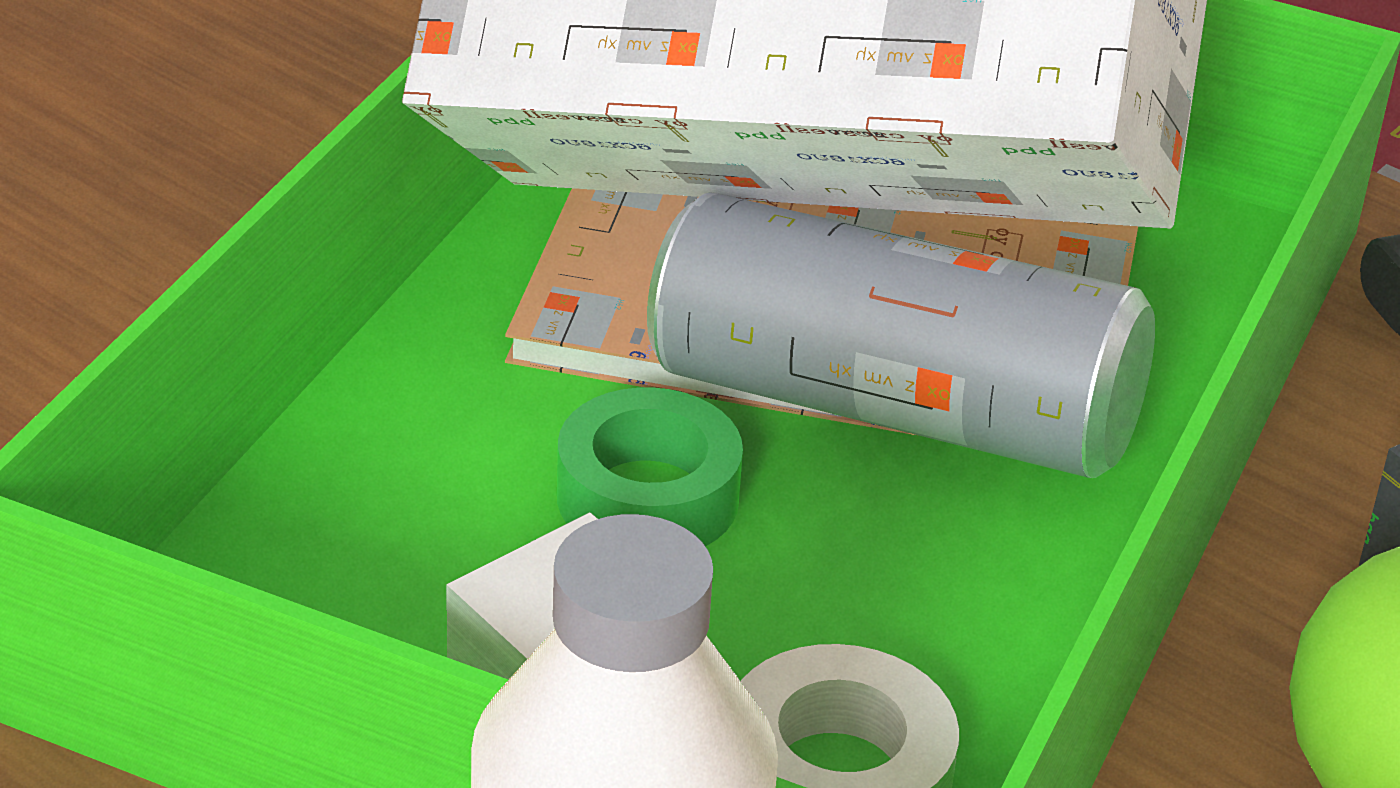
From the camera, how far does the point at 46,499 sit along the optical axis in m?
0.707

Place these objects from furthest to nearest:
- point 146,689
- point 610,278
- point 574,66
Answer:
point 610,278
point 574,66
point 146,689

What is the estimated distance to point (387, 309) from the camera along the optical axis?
859 mm

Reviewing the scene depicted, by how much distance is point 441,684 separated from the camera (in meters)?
0.639

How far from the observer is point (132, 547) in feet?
2.177

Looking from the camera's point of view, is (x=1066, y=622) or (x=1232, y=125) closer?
(x=1066, y=622)

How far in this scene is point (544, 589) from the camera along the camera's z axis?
69.9cm

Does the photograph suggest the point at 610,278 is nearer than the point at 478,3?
No

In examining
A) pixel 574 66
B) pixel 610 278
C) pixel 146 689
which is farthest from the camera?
pixel 610 278

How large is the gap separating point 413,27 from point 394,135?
16.7 cm

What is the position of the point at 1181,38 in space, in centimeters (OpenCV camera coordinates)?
(12.8, -9.5, 75.6)

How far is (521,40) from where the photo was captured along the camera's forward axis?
0.769m

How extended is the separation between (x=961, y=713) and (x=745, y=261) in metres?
0.139

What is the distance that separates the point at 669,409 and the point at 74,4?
1.044 ft

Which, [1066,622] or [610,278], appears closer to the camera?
[1066,622]

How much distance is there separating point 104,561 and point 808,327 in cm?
20.9

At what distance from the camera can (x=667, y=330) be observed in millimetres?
792

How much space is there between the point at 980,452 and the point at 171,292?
0.775ft

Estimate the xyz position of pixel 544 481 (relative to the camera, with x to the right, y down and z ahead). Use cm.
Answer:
(-4.4, 2.5, 80.0)

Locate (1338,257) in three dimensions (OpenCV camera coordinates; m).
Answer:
(0.200, -0.043, 0.892)

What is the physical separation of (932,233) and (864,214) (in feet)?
0.074

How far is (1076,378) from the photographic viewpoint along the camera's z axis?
748 mm

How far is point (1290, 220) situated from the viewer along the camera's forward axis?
919 mm
